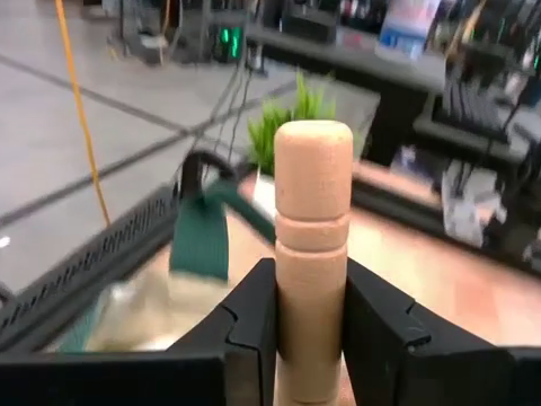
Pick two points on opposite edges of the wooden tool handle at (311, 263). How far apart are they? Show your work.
True size ≈ 1.7 cm
Endpoints: (274, 263), (346, 263)
Apparent size = 346 - 274 = 72 px
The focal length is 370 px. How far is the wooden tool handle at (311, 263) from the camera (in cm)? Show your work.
Distance from the camera = focal length · true size / apparent size = 370 · 1.7 / 72 = 8.7 cm
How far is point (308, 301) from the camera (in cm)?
8.5
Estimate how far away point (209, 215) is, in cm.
16.8
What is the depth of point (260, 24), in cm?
87.1
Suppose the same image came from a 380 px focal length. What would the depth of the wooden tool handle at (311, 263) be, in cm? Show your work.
Distance from the camera = focal length · true size / apparent size = 380 · 1.7 / 72 = 9.0 cm
